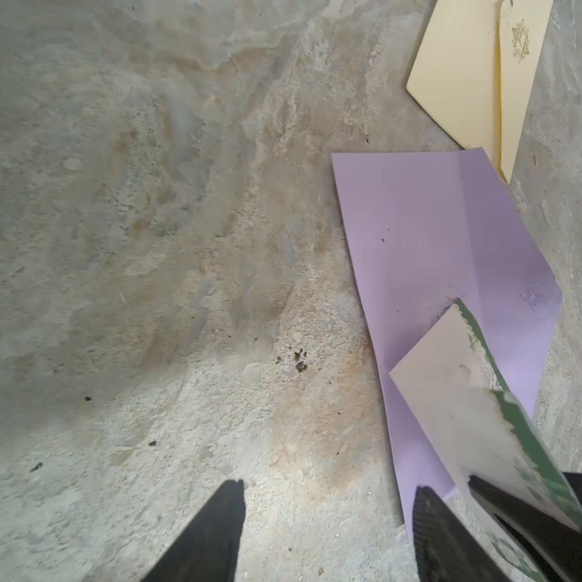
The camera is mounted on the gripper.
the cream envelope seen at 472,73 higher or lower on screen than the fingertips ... higher
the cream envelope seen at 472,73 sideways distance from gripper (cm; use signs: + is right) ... 11.0
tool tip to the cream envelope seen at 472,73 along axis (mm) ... 224
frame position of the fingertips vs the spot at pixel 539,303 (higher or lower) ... lower
